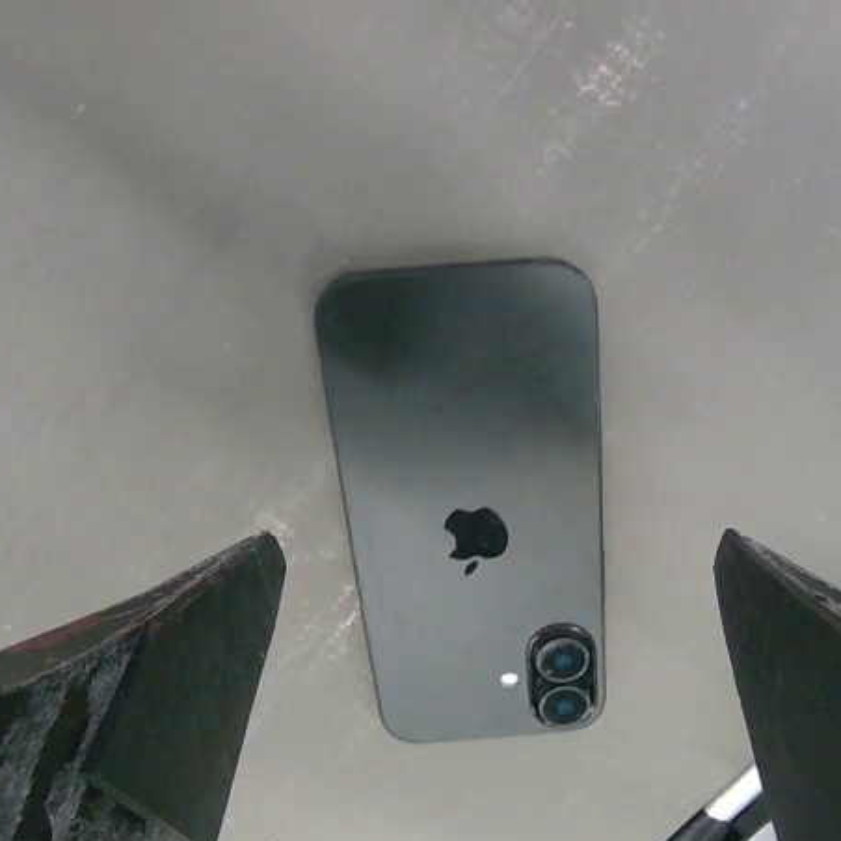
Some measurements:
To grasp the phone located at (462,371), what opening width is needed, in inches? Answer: 2.8 in
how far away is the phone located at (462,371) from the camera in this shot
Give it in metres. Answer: 0.188 m
